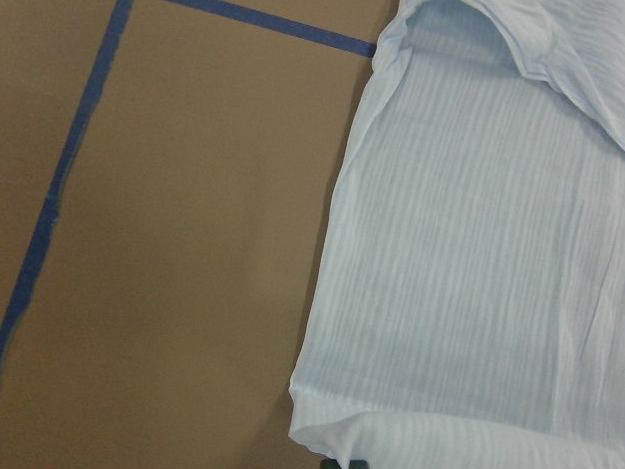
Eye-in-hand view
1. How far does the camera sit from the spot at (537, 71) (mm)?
Around 295 millimetres.
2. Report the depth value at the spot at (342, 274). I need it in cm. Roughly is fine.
26 centimetres from the camera.
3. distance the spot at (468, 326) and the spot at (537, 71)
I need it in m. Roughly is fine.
Roughly 0.17 metres in a straight line.
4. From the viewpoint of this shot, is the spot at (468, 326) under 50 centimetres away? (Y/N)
Y
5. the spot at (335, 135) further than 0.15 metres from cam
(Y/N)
Y
